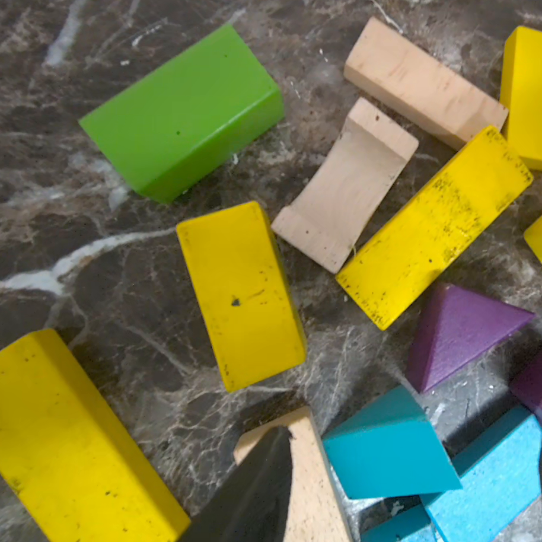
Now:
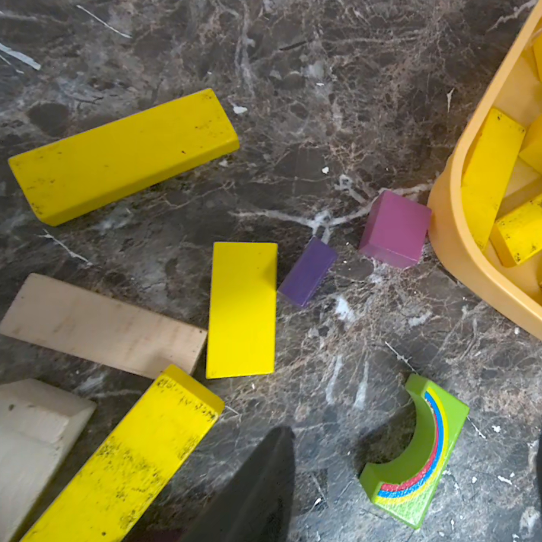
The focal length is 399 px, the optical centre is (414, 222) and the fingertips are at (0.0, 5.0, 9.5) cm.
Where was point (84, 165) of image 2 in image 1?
out of view
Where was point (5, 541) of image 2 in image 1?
[353, 242]
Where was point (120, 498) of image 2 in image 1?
[446, 232]
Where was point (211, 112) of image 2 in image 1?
out of view
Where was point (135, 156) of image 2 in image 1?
out of view
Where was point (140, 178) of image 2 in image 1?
out of view
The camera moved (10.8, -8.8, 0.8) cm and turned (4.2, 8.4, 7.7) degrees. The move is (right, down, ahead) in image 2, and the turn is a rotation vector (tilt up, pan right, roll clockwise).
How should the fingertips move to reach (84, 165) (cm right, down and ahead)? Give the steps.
Same point in image 1: out of view, so can't triangulate
Depth ~ 18.3 cm
Right of the camera = (x - centre x) * depth / focal length = (84 - 414) * 18.3 / 399 = -15.1 cm
Down from the camera = (y - centre y) * depth / focal length = (165 - 222) * 18.3 / 399 = -2.6 cm
From the fingertips = (right, down, depth) - fingertips = (-15.1, -2.6, 18.3) - (0.0, 5.0, 9.5) = (-15.1, -7.6, 8.8) cm
Would the fingertips close on that exact spot? no
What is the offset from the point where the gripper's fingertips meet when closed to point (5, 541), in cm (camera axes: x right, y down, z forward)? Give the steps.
Same point in image 1: (353, 242)
Lens distortion: small
Corrected for the turn = (353, 242) rotated by (-4.2, -8.4, -7.7) degrees = (296, 285)
Parallax in x = 296 - 5 = 291 px
Pixels from centre = 296 - 414 = -118 px
Depth = (focal length * move right - pixels from centre * move ahead) / parallax = (399 * 10.8 - (-118) * 0.8) / 291 = (4309.2 - (-94.4)) / 291 = 4403.6 / 291 = 15.1 cm
Right of the camera ~ -15.6 cm
Down from the camera ~ 11.3 cm
From the fingertips = (right, down, depth) - fingertips = (-15.6, 11.3, 15.1) - (0.0, 5.0, 9.5) = (-15.6, 6.3, 5.6) cm
Would the fingertips close on that exact spot? no
